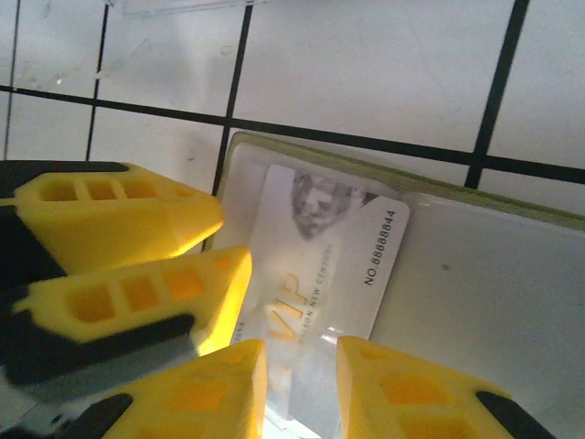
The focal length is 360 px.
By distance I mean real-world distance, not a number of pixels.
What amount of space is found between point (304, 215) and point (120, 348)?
72 millimetres

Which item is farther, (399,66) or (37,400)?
(399,66)

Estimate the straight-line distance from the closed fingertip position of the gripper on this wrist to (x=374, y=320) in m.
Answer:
0.035

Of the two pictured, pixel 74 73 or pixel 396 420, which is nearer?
pixel 396 420

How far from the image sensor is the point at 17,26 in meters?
0.242

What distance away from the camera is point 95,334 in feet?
0.258

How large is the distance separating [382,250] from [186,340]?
0.065 meters

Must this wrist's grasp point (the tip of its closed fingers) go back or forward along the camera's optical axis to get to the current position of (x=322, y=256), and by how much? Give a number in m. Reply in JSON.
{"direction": "forward", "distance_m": 0.032}

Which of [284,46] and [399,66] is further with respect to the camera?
[284,46]

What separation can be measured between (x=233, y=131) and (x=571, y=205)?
0.398ft

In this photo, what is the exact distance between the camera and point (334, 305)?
124 mm

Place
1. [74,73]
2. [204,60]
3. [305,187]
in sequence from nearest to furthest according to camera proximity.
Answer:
[305,187] < [204,60] < [74,73]

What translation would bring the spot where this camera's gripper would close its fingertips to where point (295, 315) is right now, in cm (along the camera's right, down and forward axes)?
(-0.1, -0.1, 3.8)

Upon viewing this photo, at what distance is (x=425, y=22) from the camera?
0.115 meters

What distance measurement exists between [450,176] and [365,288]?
1.75 inches

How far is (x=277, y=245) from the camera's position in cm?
13.3

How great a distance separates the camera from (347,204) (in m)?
0.120

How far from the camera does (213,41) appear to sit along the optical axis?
15.9 cm

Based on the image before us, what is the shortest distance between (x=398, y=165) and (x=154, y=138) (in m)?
0.122

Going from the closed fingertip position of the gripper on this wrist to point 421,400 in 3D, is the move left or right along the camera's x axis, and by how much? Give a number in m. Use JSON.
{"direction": "right", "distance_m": 0.023}

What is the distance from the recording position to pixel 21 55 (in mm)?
241

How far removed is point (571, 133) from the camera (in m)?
0.097

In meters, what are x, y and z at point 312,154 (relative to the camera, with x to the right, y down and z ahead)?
(0.007, -0.026, 0.134)

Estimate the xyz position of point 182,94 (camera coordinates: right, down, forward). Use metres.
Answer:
(-0.052, -0.060, 0.169)

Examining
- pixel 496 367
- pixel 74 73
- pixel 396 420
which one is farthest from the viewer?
pixel 74 73

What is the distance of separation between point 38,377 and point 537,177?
131mm

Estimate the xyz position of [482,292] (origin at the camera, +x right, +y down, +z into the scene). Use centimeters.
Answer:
(5.4, 2.0, 10.3)
